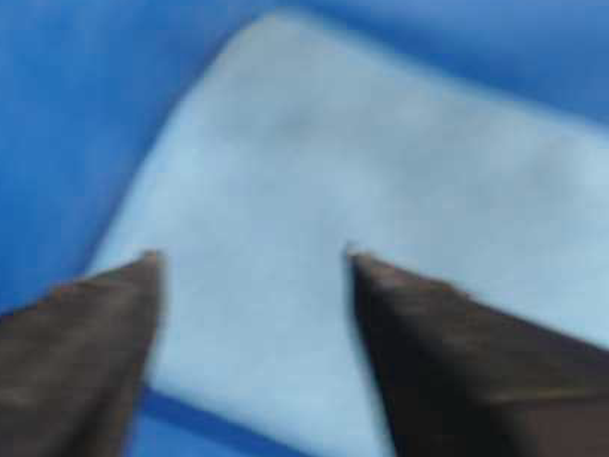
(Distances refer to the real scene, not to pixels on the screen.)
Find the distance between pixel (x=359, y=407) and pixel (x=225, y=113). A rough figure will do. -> around 245 millimeters
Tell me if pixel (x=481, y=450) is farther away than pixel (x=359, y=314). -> no
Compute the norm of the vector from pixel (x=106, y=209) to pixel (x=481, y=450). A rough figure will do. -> around 239 millimeters
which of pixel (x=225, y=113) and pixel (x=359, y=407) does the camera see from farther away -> pixel (x=225, y=113)
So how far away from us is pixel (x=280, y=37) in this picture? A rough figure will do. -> around 350 millimeters
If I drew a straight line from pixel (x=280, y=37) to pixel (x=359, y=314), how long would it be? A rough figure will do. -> around 242 millimeters
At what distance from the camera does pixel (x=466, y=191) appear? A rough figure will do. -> around 318 millimeters
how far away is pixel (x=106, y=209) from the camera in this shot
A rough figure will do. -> around 302 millimeters
